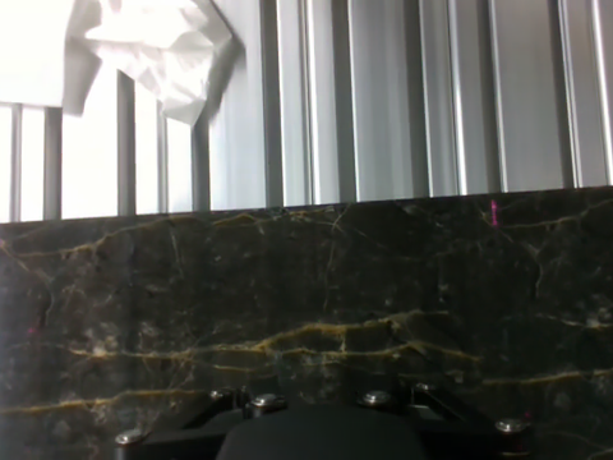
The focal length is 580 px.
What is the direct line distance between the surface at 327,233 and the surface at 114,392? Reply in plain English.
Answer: Around 138 millimetres.
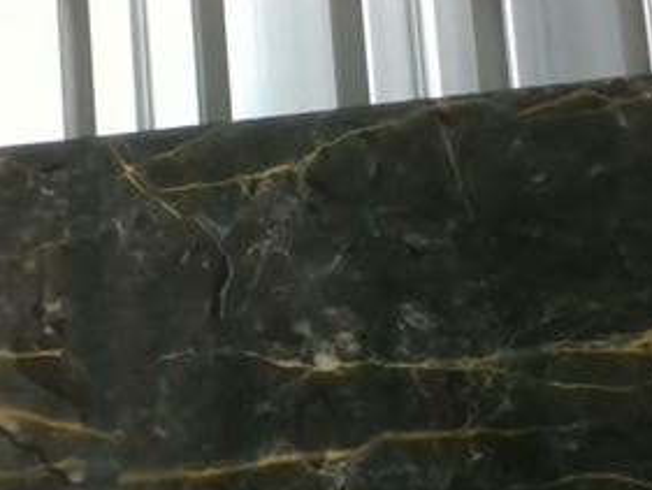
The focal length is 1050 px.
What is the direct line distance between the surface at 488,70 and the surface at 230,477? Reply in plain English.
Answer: Around 133 millimetres.
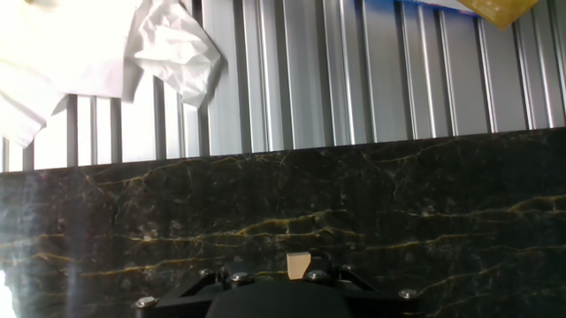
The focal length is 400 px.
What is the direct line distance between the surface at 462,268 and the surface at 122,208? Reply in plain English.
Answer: Around 318 millimetres.
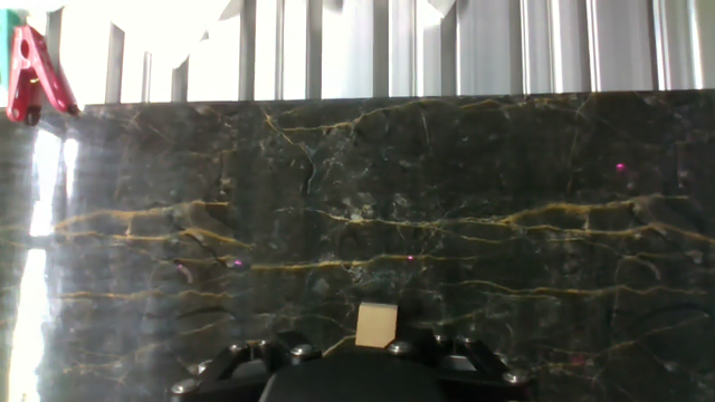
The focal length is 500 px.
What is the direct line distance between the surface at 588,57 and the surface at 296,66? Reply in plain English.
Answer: Around 169 millimetres.
